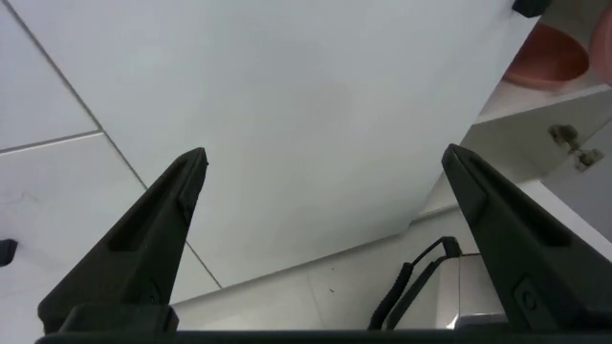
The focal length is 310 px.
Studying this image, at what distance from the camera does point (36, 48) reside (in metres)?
0.152

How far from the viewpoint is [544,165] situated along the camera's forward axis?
0.695m

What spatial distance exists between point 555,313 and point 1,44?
235mm

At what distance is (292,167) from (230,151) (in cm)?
7.0

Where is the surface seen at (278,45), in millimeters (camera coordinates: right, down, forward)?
(-18, -83, 194)

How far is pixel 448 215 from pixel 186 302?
24.99 inches

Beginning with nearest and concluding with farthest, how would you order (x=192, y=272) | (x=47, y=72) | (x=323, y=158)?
(x=47, y=72) → (x=323, y=158) → (x=192, y=272)

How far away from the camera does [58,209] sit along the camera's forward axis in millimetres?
250

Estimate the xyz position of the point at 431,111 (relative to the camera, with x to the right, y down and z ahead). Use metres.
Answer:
(0.124, -0.066, 0.311)

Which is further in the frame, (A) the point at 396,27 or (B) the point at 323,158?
(B) the point at 323,158

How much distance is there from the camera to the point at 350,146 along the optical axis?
0.314 metres

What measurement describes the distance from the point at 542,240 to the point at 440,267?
0.436 m

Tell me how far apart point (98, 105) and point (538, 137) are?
32.07 inches

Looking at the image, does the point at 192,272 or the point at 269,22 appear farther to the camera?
the point at 192,272

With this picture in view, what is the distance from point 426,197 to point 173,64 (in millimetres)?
443

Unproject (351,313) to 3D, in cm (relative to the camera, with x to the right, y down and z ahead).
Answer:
(9.1, 28.1, 64.4)

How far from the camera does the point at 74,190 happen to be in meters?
0.237

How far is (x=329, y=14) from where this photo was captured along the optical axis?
0.618ft

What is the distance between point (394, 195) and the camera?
0.455m

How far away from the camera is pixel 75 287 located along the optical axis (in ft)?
0.223

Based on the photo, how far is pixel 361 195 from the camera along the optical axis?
1.370ft

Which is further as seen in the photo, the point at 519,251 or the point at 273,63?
the point at 273,63

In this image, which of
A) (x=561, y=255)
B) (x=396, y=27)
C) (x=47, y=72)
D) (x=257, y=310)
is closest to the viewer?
(x=561, y=255)
